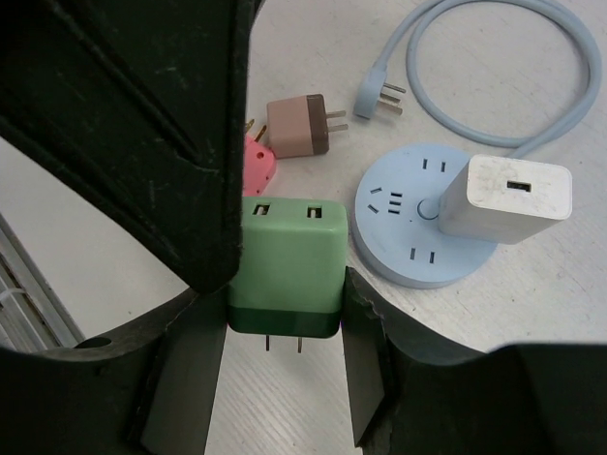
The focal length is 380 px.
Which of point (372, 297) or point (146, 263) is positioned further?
point (146, 263)

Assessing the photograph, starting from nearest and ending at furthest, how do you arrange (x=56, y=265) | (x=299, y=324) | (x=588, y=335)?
1. (x=299, y=324)
2. (x=588, y=335)
3. (x=56, y=265)

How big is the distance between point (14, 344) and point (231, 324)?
248mm

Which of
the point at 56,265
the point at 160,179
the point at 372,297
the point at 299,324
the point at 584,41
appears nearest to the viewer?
the point at 160,179

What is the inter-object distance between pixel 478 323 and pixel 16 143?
0.272 meters

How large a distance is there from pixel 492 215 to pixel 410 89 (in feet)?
0.520

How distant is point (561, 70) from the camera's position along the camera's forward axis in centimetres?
31.5

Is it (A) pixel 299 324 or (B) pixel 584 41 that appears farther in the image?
(B) pixel 584 41

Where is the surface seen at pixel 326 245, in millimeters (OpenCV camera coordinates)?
(7, 6, 118)

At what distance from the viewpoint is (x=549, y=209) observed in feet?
0.644

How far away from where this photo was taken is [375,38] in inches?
13.21

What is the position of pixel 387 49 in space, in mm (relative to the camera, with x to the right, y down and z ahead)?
(70, -148, 316)

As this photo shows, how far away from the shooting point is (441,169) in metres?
0.265

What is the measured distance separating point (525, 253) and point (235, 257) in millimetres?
249

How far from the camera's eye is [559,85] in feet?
1.019

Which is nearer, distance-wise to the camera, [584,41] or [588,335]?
[588,335]

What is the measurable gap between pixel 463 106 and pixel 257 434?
29.3cm

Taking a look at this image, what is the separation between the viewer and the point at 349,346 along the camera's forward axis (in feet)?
0.391

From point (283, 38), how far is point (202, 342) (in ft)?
1.022

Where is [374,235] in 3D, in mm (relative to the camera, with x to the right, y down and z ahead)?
(47, 6, 255)

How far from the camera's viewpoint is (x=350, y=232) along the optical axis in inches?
11.24

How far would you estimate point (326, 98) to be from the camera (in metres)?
0.321

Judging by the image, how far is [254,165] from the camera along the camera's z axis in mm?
289
